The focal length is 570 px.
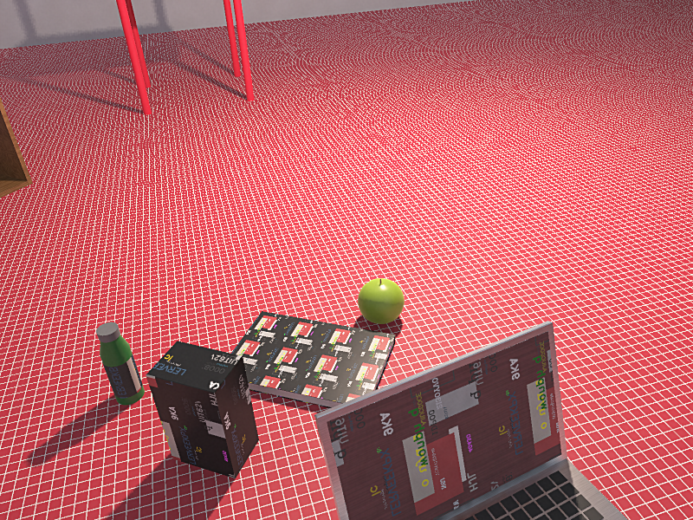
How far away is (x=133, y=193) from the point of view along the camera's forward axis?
1500mm

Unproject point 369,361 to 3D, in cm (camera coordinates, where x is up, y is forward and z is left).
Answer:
(-16.1, 89.4, -3.6)

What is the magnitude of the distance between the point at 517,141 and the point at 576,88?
23.56 inches

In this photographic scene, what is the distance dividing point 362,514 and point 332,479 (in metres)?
0.061

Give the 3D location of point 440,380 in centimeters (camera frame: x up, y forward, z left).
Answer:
(-13.4, 63.1, -10.5)

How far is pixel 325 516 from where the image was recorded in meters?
0.693

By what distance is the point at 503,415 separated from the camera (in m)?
0.677

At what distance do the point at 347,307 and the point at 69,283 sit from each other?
22.70 inches

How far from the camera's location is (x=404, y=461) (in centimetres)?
62.9

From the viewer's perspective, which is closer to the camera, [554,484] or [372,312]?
[554,484]

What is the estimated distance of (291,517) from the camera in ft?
2.275

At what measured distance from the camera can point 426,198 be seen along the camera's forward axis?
4.580 feet

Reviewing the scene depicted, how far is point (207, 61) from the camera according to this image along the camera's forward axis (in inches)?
106.69

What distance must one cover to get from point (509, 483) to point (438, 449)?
0.412ft

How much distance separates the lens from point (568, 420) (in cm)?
79.9

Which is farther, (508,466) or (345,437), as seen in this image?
(508,466)

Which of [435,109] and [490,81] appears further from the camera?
[490,81]
